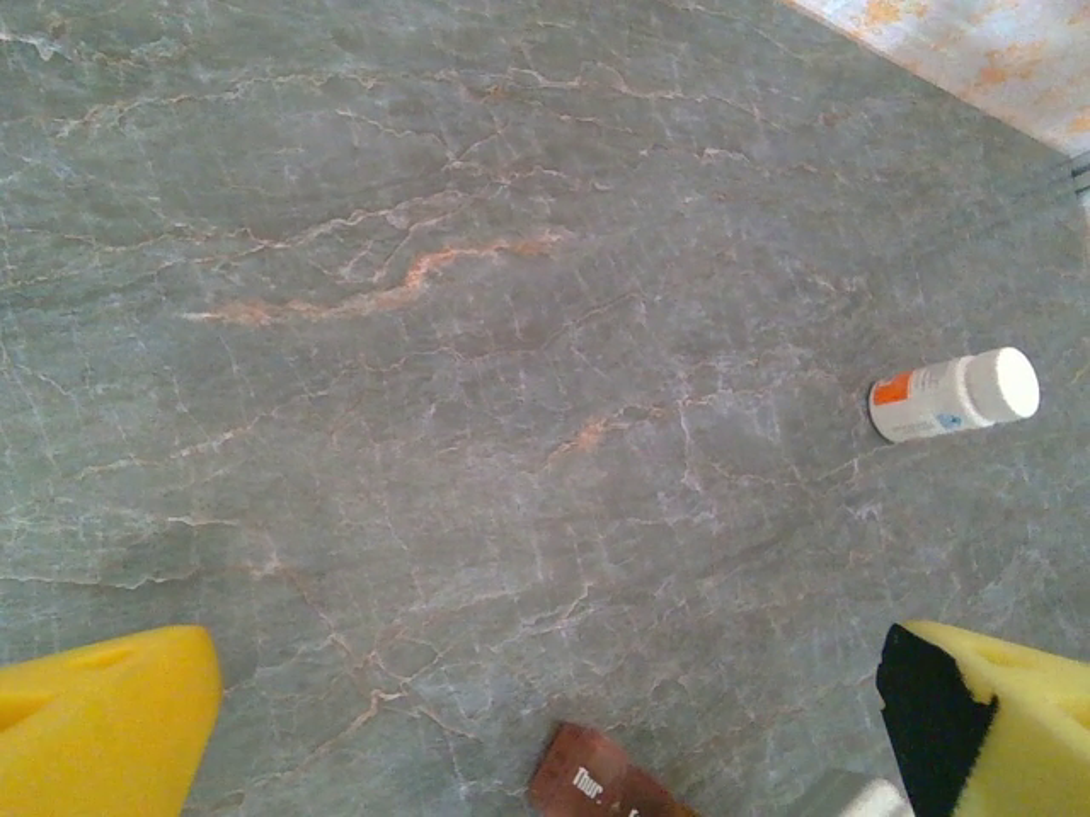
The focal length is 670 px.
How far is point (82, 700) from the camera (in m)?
0.068
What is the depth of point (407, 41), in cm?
33.3
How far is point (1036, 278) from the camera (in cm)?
58.0
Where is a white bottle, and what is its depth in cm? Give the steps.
Pixel: (985, 390)
Opposite edges: (946, 364), (961, 430)
Apparent size = √((961 − 946)² + (430 − 364)²) = 68 px
Actual size ≈ 4.0 cm
Depth = focal length × actual size / apparent size = 670 × 4.0 / 68 = 39.4 cm
